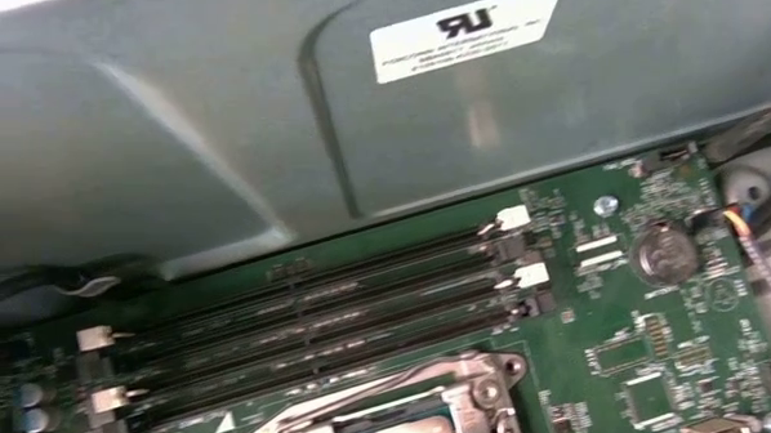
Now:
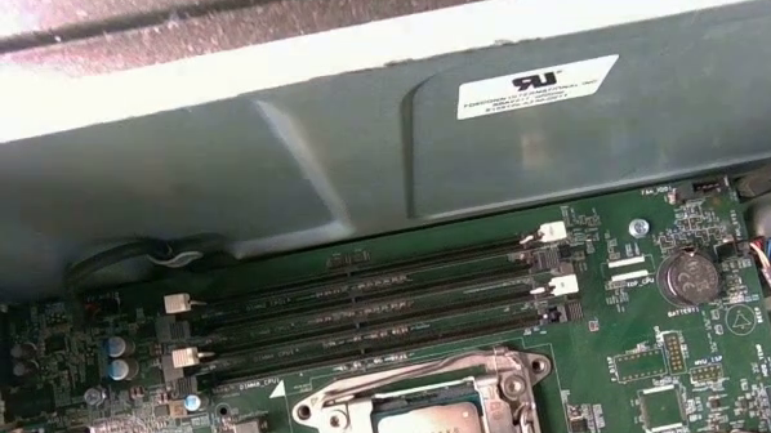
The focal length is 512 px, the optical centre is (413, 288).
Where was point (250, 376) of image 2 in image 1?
[191, 412]
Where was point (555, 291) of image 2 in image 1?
[521, 283]
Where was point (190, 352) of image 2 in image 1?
[114, 392]
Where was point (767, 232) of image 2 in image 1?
[740, 199]
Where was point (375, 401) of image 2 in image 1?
[336, 425]
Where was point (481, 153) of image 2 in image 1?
[419, 130]
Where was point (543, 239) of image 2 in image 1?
[503, 227]
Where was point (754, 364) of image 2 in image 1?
[741, 340]
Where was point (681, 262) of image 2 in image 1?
[654, 238]
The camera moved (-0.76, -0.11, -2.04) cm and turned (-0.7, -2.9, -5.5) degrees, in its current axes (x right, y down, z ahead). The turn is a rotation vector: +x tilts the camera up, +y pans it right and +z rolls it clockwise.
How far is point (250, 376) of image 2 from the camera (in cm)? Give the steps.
Same point in image 1: (191, 412)
Lens distortion: small
Corrected for the turn = (191, 412) rotated by (0.7, 2.9, 5.5) degrees = (211, 383)
Shift in x = 211 − 250 = -39 px
Pixels from centre = 211 − 413 = -202 px
Depth = (focal length × move right − pixels from centre × move ahead) / shift = (512 × (-0.76) − (-202) × (-2.04)) / (-39) = (-389.12 − 412.08) / (-39) = -801.2 / (-39) = 20.5 cm
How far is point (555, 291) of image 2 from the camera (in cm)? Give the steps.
Same point in image 1: (521, 283)
Lens distortion: small
Corrected for the turn = (521, 283) rotated by (0.7, 2.9, 5.5) degrees = (549, 288)
Shift in x = 549 − 555 = -6 px, too small to triangulate
Depth ≈ 19.0 cm
